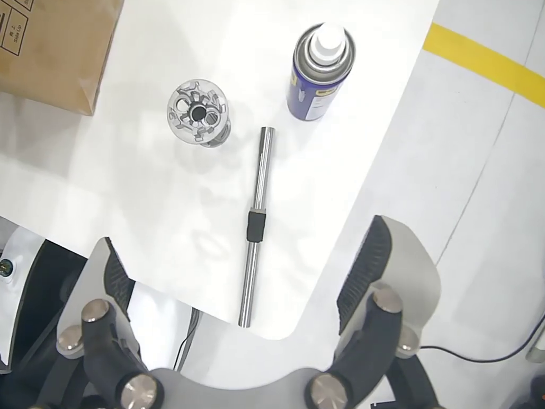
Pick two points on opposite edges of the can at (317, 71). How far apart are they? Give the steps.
Real size ~ 4.4 cm
Edges: (292, 56), (341, 86)
Size in pixels = sqrt((341 - 292)**2 + (86 - 56)**2) = 57 px
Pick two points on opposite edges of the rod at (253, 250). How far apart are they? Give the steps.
Real size ~ 22.9 cm
Edges: (246, 327), (265, 126)
Size in pixels = sqrt((265 - 246)**2 + (327 - 126)**2) = 202 px
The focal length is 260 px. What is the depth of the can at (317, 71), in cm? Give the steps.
Distance from the camera = focal length * real size / size in pixels = 260 * 4.4 / 57 = 20.1 cm
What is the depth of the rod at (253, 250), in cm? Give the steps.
Distance from the camera = focal length * real size / size in pixels = 260 * 22.9 / 202 = 29.5 cm
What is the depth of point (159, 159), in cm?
30.3
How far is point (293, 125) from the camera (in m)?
0.282
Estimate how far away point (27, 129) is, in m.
0.320
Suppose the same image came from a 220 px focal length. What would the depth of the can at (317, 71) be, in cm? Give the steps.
Distance from the camera = focal length * real size / size in pixels = 220 * 4.4 / 57 = 17.0 cm
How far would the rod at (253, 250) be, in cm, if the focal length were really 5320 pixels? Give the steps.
Distance from the camera = focal length * real size / size in pixels = 5320 * 22.9 / 202 = 603.1 cm
